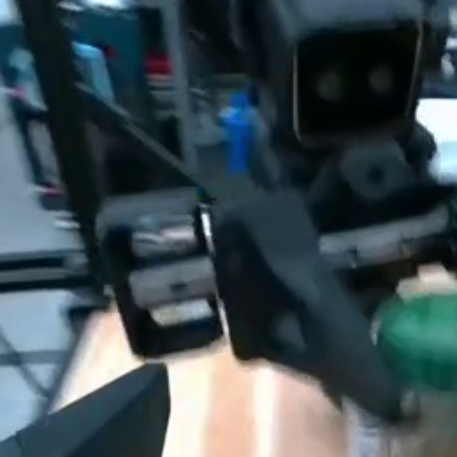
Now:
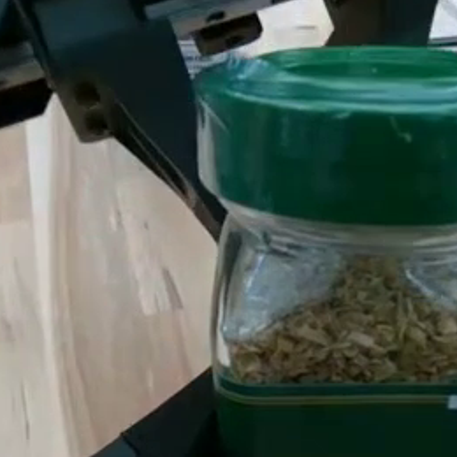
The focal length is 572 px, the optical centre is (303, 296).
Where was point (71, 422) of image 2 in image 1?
out of view
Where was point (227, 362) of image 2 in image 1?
moved
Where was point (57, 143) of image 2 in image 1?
[276, 441]
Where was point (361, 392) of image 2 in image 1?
moved
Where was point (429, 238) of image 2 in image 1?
moved
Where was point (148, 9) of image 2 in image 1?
moved
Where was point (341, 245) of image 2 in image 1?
moved
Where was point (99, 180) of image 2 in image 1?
out of view
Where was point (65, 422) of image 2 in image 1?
out of view
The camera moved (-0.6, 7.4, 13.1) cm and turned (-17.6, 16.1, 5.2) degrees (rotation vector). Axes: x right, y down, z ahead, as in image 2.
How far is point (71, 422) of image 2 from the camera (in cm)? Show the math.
Match in image 1: out of view, so can't triangulate
Depth ≈ 22.5 cm
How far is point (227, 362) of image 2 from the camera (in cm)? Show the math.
Match in image 1: it moved, so can't triangulate
Depth ≈ 7.0 cm
